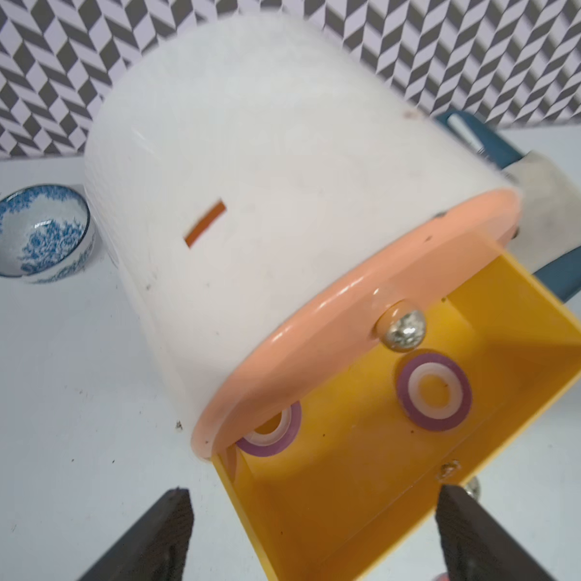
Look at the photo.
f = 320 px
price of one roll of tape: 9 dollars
### How far forward, along the gripper's axis, is the open yellow plastic drawer at (359, 453) from the tips of the jaws? In metres, please.
0.108m.

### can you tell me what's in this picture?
a big white rounded object with a peach rim sits over an open yellow container holding purple and white rings, with a patterned bowl and some cloth-like items nearby on a pale surface.

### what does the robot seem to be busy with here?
handling an open yellow container

### Is the open yellow plastic drawer at (359, 453) left or right of the gripper, and by how much? In metres, please.
0.047m right.

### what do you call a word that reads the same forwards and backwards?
it's called a palindrome.

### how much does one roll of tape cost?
9 dollars

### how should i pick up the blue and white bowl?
grip it gently by the rim and keep it level, since it might be breakable.

